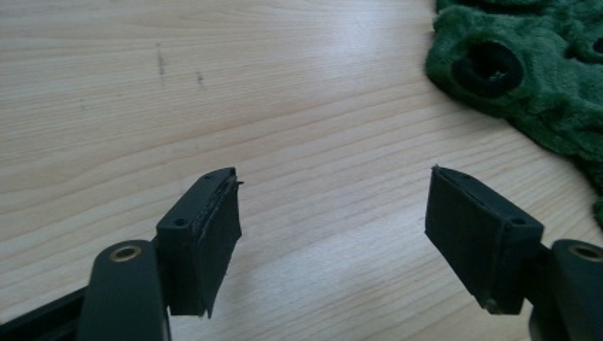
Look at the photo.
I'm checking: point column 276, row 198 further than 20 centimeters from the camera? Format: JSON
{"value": false}
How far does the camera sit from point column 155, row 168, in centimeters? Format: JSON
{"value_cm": 15.1}
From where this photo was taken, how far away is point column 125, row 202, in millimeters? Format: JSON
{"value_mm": 141}
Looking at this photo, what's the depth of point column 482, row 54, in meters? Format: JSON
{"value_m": 0.180}
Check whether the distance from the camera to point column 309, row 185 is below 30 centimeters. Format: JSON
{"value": true}
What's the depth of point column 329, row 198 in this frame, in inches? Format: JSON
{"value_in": 6.0}
